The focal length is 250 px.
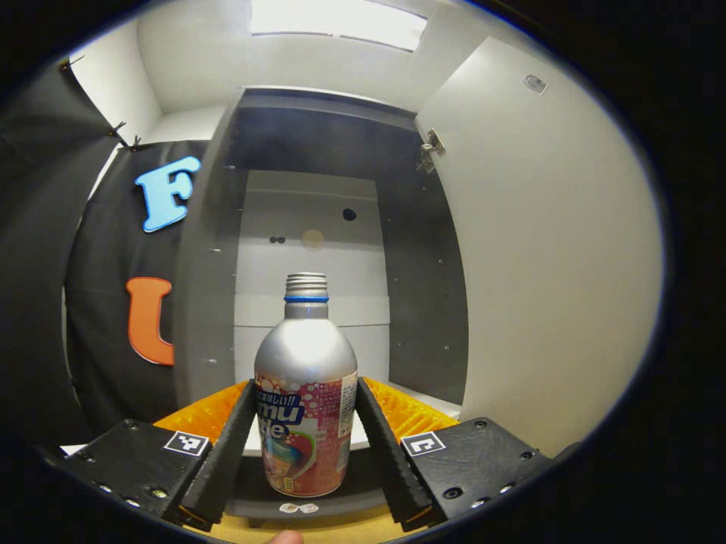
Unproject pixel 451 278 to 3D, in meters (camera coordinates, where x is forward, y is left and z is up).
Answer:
(0.368, -0.142, -0.011)

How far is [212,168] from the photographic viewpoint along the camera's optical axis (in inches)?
9.40

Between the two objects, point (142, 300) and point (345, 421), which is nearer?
point (345, 421)

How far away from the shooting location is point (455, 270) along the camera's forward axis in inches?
14.05

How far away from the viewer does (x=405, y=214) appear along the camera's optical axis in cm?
50.5

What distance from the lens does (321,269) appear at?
54.0cm

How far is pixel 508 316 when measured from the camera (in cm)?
25.3

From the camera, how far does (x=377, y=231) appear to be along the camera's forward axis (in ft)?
2.068

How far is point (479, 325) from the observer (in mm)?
297

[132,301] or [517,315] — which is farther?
[132,301]

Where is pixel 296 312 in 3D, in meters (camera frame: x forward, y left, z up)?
(0.124, 0.035, -0.025)

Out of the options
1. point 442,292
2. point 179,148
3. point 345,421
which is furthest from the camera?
point 179,148

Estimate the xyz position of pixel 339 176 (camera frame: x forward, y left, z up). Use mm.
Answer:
(636, 57, 308)

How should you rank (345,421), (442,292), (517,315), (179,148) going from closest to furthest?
(345,421) < (517,315) < (442,292) < (179,148)

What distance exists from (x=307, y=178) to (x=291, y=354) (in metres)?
0.605

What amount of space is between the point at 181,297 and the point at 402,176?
50.1cm

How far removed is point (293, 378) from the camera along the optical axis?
0.331 ft

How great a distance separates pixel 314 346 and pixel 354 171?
2.013 feet

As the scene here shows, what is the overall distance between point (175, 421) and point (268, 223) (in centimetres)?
52.5

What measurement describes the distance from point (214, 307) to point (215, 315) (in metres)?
0.016

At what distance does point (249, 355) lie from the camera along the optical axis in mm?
429

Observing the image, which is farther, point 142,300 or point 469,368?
point 142,300

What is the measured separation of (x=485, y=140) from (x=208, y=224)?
0.401 metres
